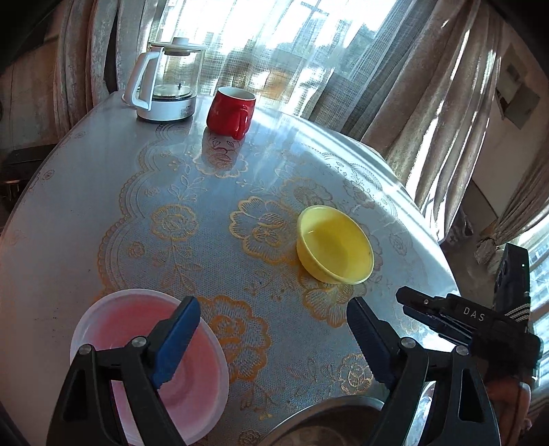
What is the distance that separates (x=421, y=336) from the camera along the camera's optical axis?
0.27 m

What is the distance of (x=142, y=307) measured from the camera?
12.6 centimetres

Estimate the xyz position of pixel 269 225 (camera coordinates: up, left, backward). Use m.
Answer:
(0.018, 0.004, -0.279)

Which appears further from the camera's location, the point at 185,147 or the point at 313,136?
the point at 313,136

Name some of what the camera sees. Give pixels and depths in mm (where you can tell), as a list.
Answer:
- red mug (232, 112): 322 mm
- yellow bowl (335, 245): 289 mm
- glass kettle (168, 82)
- table (103, 192): 205 mm
- pink plate (192, 384): 126 mm

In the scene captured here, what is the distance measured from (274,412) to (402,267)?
1.092 ft

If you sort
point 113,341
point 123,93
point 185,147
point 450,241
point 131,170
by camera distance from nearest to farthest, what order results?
point 113,341
point 131,170
point 185,147
point 123,93
point 450,241

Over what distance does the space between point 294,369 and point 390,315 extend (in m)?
0.18

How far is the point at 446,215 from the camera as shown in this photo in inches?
42.79

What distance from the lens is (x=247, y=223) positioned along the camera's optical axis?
0.27 meters

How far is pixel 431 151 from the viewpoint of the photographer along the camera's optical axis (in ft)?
2.28

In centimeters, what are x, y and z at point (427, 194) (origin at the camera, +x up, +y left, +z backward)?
(22.2, -75.5, -80.9)

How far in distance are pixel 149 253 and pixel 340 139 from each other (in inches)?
25.60

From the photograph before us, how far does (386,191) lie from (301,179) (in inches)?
12.10

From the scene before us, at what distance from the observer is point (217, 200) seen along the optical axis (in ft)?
0.89

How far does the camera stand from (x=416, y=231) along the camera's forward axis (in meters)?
0.47

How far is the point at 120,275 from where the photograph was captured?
0.17m

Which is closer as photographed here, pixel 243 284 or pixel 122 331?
pixel 122 331
